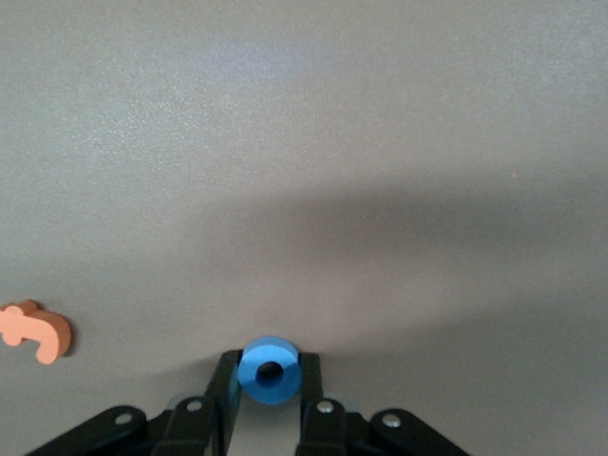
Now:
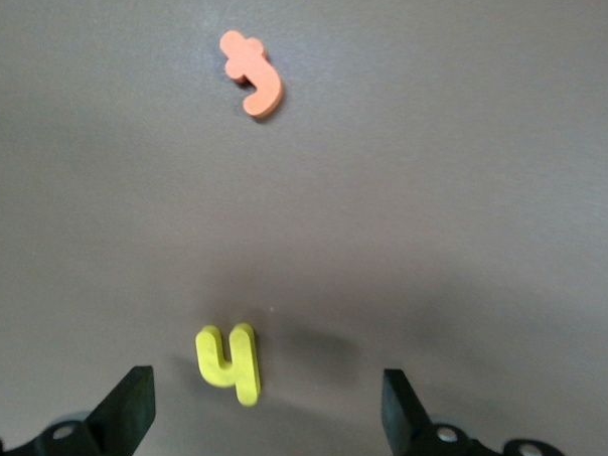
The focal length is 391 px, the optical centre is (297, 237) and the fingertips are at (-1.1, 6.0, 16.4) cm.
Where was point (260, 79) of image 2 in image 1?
[38, 334]
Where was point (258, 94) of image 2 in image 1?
[44, 346]
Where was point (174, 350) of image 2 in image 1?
out of view
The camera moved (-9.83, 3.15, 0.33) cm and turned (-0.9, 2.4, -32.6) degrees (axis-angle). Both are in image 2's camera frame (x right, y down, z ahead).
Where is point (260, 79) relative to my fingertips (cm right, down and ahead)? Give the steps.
Match in image 1: (38, 334)
Lens distortion: small
Without the rotation = (38, 334) rotated by (0.9, -2.4, 32.6) degrees = (4, 167)
Disparity in x = 4 - 260 = -256 px
Pixels from centre = 4 - 297 = -293 px
Depth = (focal length × move right - pixels from centre × move ahead) / disparity = (391 × (-9.83) - (-293) × 0.33) / (-256) = (-3843.53 - (-96.69)) / (-256) = -3746.84 / (-256) = 14.6 cm
Right of the camera = (x - centre x) × depth / focal length = (260 - 297) × 14.6 / 391 = -1.4 cm
Down from the camera = (y - centre y) × depth / focal length = (79 - 237) × 14.6 / 391 = -5.9 cm
From the fingertips = (right, down, depth) - fingertips = (-1.4, -5.9, 14.6) - (-1.1, 6.0, 16.4) = (-0.3, -11.9, -1.8) cm
Would closing now pinch that exact spot? no
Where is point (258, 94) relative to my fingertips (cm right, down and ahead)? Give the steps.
Match in image 1: (44, 346)
Lens distortion: small
Without the rotation = (44, 346) rotated by (0.9, -2.4, 32.6) degrees = (3, 181)
Disparity in x = 3 - 258 = -255 px
Pixels from centre = 3 - 297 = -294 px
Depth = (focal length × move right - pixels from centre × move ahead) / disparity = (391 × (-9.83) - (-294) × 0.33) / (-255) = (-3843.53 - (-97.02)) / (-255) = -3746.51 / (-255) = 14.7 cm
Right of the camera = (x - centre x) × depth / focal length = (258 - 297) × 14.7 / 391 = -1.5 cm
Down from the camera = (y - centre y) × depth / focal length = (94 - 237) × 14.7 / 391 = -5.4 cm
From the fingertips = (right, down, depth) - fingertips = (-1.5, -5.4, 14.7) - (-1.1, 6.0, 16.4) = (-0.4, -11.4, -1.7) cm
Would closing now pinch that exact spot? no
